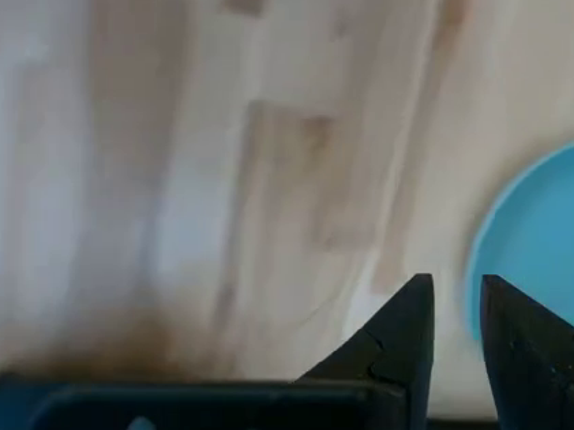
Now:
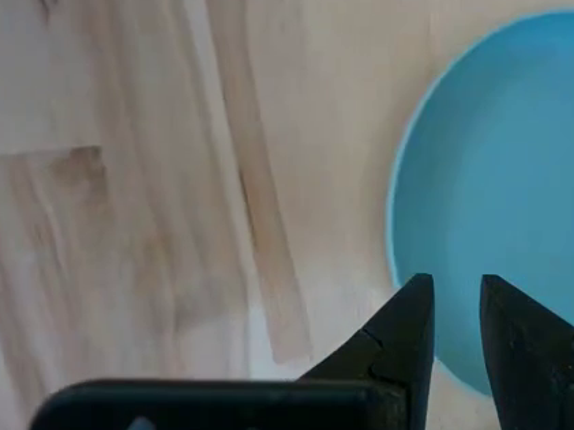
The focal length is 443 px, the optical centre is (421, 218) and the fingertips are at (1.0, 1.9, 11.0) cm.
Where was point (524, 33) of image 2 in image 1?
out of view
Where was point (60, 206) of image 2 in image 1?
[296, 146]
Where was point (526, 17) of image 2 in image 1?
out of view
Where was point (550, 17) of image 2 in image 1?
out of view
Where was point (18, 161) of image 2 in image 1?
[283, 111]
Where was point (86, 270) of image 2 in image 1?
[291, 188]
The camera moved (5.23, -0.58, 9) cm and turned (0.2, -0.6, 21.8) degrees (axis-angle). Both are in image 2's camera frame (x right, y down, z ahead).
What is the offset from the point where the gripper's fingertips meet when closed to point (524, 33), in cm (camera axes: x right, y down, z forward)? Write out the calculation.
In image 1: out of view, so can't triangulate
Depth ≈ 20.0 cm
Right of the camera = (x - centre x) × depth / focal length = (524 - 421) × 20.0 / 443 = 4.7 cm
Down from the camera = (y - centre y) × depth / focal length = (33 - 218) × 20.0 / 443 = -8.4 cm
Offset = (right, down, depth) - fingertips = (4.7, -8.4, 20.0) - (1.0, 1.9, 11.0) = (3.7, -10.3, 9.0) cm
Would the fingertips close on that exact spot? no
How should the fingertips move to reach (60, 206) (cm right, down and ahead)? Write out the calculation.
In image 1: (296, 146)
Lens distortion: small
Corrected for the turn = (296, 146) rotated by (-0.2, 0.6, -21.8) degrees = (284, 198)
Parallax in x = 284 - 60 = 224 px
Pixels from centre = 284 - 421 = -137 px
Depth = (focal length × move right - pixels from centre × move ahead) / parallax = (443 × 5.23 - (-137) × 9) / 224 = (2316.89 - (-1233)) / 224 = 3549.89 / 224 = 15.8 cm
Right of the camera ≈ -13.1 cm
Down from the camera ≈ -0.4 cm
Offset = (right, down, depth) - fingertips = (-13.1, -0.4, 15.8) - (1.0, 1.9, 11.0) = (-14.1, -2.3, 4.8) cm
Would the fingertips close on that exact spot? no
